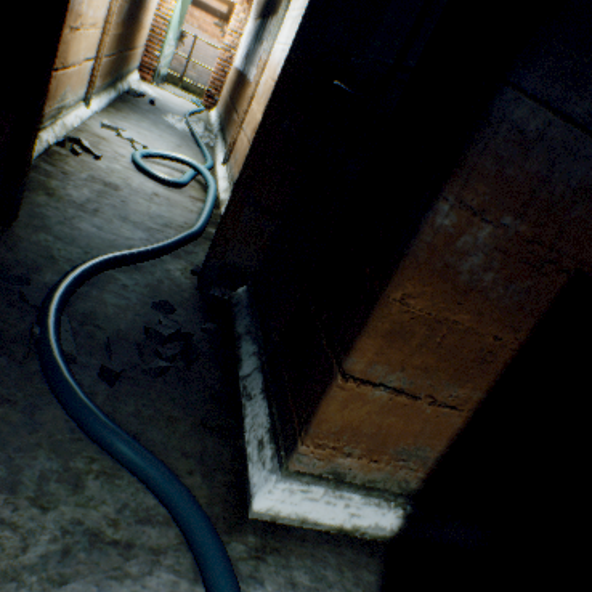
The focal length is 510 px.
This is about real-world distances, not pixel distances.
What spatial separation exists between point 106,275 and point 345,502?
72.6 inches

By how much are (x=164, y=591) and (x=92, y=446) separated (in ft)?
1.91

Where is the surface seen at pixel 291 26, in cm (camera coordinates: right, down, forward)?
(-4, -264, 518)

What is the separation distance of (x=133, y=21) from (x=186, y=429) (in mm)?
7551

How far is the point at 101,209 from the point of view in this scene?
3.76 m

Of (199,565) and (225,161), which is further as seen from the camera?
(225,161)

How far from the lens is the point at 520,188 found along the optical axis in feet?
4.97

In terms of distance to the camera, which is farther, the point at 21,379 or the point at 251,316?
the point at 251,316

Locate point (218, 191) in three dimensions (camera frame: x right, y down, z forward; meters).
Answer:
(-0.82, -1.10, 5.55)

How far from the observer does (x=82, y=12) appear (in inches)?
174

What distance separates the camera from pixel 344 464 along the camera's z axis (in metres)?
1.90

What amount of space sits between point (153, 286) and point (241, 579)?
6.16 feet

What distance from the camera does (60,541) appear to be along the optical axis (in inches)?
56.8

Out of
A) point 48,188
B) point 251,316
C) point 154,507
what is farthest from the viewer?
point 48,188

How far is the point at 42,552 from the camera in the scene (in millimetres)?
1393

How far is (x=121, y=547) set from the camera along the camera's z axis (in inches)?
59.1

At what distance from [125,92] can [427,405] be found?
8524mm

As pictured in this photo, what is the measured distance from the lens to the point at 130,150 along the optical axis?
5.59 metres

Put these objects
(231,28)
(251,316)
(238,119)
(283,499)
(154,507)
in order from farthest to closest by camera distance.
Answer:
1. (231,28)
2. (238,119)
3. (251,316)
4. (283,499)
5. (154,507)

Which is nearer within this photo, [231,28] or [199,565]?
[199,565]

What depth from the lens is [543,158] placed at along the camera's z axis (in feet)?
4.87

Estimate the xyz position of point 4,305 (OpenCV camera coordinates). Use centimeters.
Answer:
(-128, 5, 229)

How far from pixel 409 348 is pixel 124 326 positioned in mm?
1487
